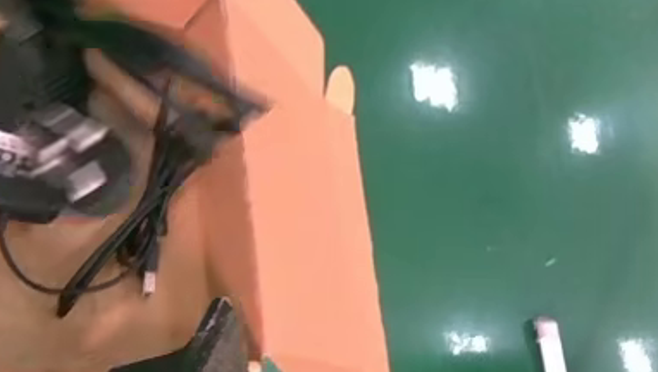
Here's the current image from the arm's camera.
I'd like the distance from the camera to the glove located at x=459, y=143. I can't answer that: there isn't a glove in the photo.
